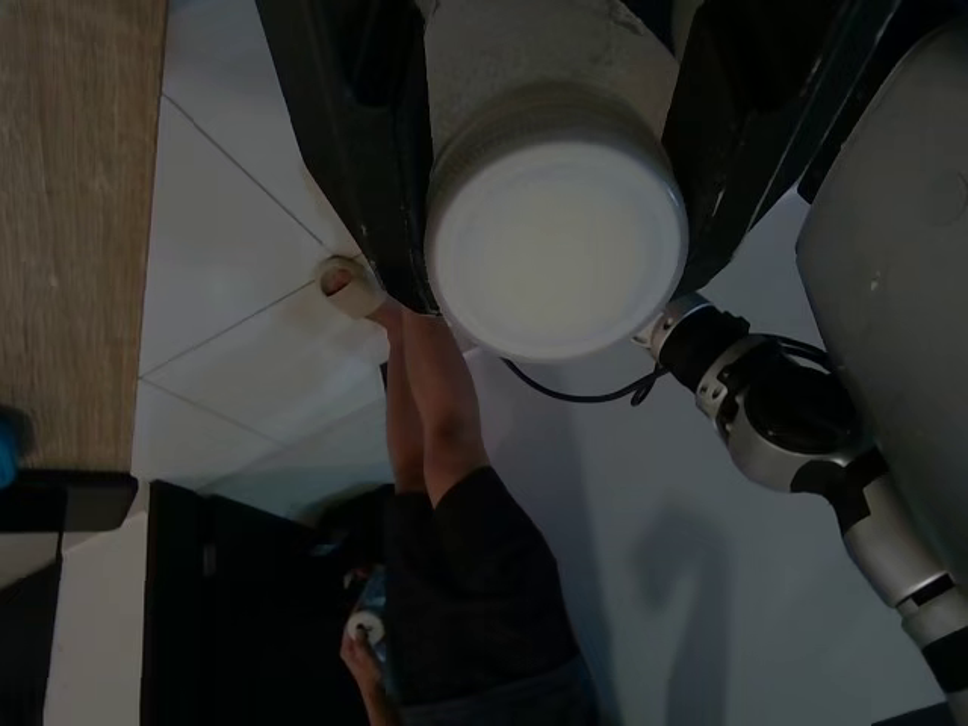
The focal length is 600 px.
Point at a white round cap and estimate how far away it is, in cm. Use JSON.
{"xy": [555, 248], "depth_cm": 7.8}
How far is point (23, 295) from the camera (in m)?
0.26
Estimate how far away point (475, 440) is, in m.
0.98
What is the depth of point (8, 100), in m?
0.19
